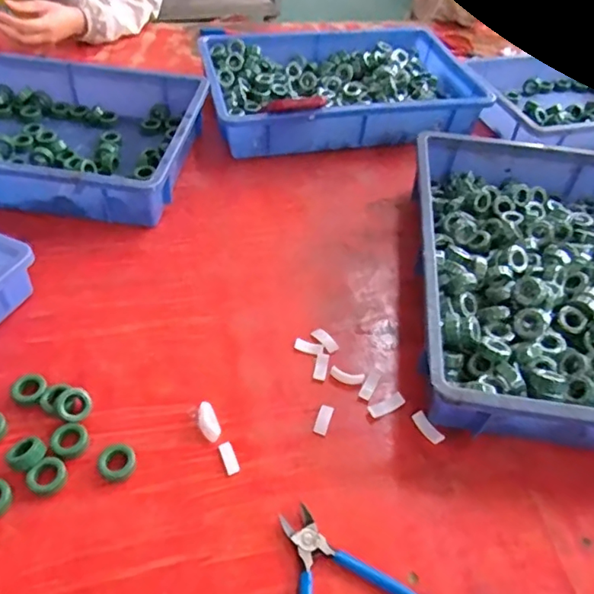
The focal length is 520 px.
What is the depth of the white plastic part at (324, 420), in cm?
50.4
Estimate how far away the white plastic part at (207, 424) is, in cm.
49.1
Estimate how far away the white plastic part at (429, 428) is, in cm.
50.5
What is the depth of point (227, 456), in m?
0.469
